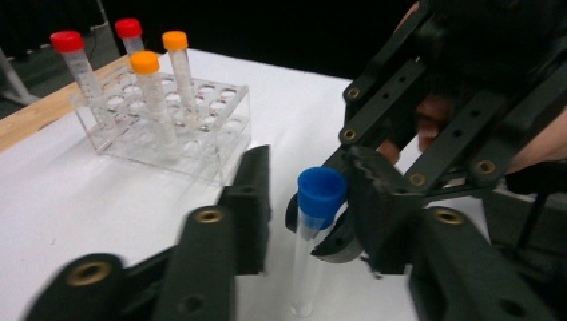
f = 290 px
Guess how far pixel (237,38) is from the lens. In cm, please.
About 111.2 centimeters.

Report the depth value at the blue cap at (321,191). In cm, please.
About 10.3 centimeters.

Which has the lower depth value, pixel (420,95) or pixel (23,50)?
Pixel (420,95).

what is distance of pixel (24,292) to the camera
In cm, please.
About 21.3 centimeters.

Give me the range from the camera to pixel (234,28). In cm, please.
About 109.6 centimeters.

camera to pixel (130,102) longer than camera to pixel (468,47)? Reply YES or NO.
YES.

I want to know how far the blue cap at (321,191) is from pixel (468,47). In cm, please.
About 8.6 centimeters.

